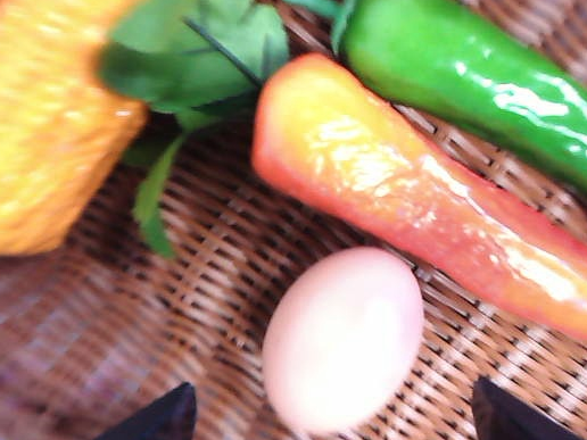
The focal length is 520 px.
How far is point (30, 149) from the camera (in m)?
0.131
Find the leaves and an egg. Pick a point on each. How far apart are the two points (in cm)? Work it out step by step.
Leaves: pixel (197, 54), depth ≈ 13.6 cm
Egg: pixel (342, 341), depth ≈ 14.4 cm
Difference across the image ≈ 8.5 cm
Depth difference = 14.4 - 13.6 = 0.8 cm
Straight-line distance = sqrt(difference across the image^2 + depth difference^2) = sqrt(8.5^2 + 0.8^2) = 8.5 cm
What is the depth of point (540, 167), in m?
0.153
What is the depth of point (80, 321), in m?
0.169
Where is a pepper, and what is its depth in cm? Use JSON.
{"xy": [534, 122], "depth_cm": 13.7}
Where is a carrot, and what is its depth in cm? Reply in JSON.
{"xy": [441, 218], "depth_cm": 14.1}
